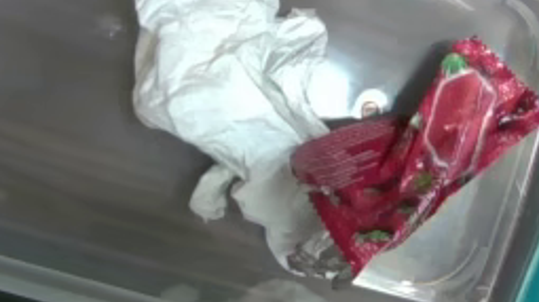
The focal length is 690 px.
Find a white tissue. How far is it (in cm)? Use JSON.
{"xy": [225, 58], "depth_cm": 26.1}
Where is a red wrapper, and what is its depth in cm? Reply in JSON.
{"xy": [385, 167], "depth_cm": 28.8}
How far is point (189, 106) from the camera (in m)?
0.26
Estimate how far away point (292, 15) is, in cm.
29.5
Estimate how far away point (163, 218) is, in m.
0.30
